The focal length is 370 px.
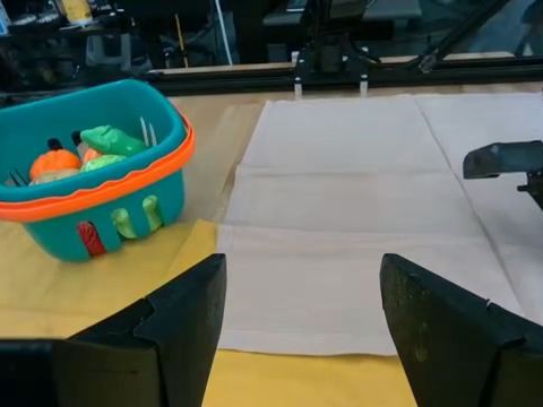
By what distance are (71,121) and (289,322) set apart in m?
0.353

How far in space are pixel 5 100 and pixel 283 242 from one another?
378.8cm

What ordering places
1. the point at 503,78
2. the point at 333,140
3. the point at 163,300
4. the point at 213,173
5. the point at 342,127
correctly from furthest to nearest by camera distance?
the point at 503,78
the point at 342,127
the point at 333,140
the point at 213,173
the point at 163,300

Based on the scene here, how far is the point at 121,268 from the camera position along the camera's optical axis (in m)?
0.307

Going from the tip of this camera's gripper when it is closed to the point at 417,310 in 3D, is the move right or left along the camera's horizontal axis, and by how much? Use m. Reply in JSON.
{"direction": "right", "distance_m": 0.022}

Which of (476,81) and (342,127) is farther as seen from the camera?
(476,81)

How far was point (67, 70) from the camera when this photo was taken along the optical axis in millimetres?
3153

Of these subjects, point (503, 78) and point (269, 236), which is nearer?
point (269, 236)

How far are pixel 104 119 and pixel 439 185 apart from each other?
0.386 m

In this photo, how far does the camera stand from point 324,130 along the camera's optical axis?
1.606 ft

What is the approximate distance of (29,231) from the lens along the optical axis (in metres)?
0.282

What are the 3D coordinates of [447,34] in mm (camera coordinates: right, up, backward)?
(269, 258, -557)

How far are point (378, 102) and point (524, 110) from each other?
0.192 m

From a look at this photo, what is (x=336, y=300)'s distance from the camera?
0.262 m

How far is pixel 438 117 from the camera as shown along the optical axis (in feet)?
1.624

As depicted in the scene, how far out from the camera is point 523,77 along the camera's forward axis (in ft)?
1.874

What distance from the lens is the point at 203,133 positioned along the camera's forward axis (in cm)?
51.5

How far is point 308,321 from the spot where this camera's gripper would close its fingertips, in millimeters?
154

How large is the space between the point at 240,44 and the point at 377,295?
0.818 m

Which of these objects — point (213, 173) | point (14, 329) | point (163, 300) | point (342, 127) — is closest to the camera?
point (163, 300)

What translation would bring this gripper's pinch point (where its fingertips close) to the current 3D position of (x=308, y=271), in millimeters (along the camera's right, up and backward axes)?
(18, -33, -178)

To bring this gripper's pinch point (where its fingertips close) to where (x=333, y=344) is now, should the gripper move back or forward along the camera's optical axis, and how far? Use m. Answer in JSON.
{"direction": "forward", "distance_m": 0.124}

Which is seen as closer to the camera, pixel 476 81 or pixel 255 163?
pixel 255 163

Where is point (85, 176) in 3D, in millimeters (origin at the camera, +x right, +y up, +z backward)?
(-132, 19, -260)

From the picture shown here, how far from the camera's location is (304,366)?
0.223 meters

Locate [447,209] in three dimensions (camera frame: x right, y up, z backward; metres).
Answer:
(0.161, -0.006, -0.334)

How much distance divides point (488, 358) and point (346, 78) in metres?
0.589
